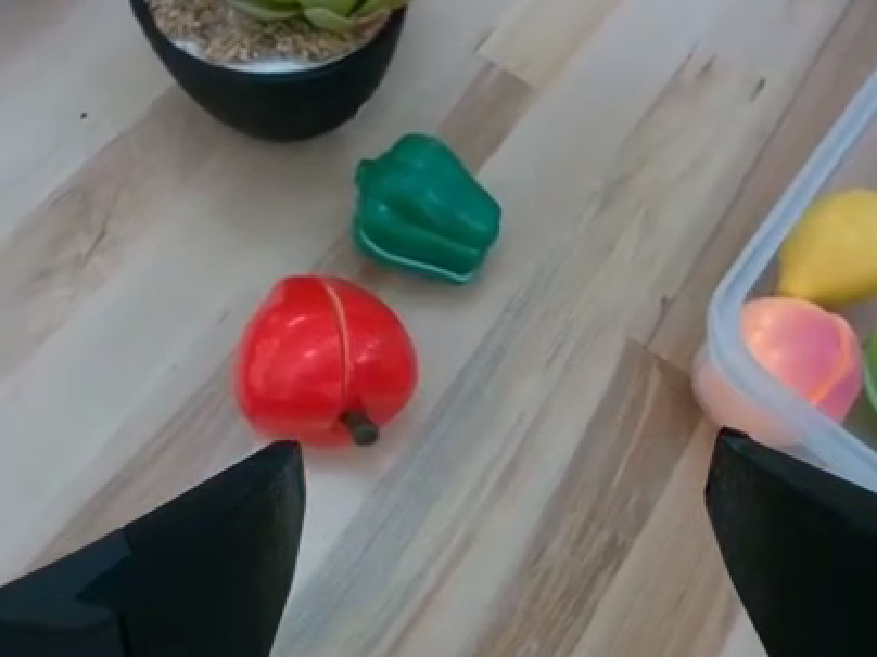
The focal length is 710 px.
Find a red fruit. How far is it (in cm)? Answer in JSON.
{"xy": [326, 356], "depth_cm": 21.5}
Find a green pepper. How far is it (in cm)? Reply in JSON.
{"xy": [426, 207], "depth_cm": 25.1}
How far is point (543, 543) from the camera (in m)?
0.25
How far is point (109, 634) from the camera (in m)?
0.06
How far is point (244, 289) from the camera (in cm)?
27.4
